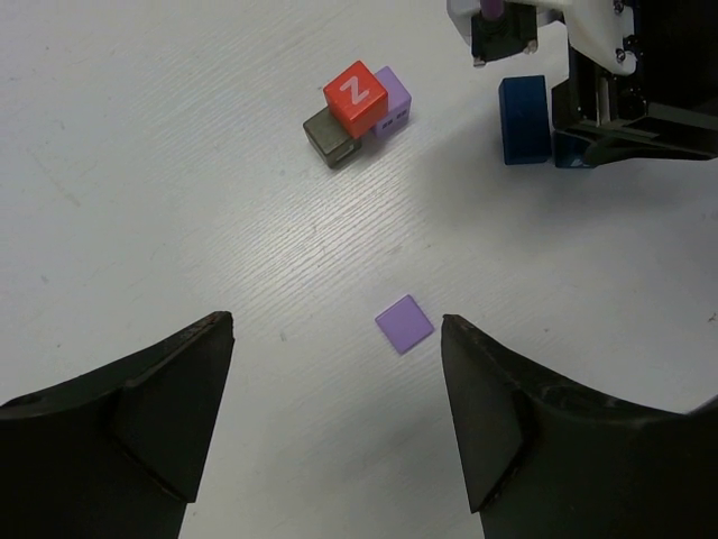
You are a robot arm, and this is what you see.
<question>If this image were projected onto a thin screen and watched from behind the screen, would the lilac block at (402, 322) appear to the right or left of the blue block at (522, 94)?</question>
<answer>right</answer>
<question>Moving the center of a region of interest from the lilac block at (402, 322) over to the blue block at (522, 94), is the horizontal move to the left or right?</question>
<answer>right</answer>
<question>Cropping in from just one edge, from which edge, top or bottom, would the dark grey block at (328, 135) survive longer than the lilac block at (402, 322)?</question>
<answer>bottom</answer>
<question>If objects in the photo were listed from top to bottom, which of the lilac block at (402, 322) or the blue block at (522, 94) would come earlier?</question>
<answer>the blue block</answer>
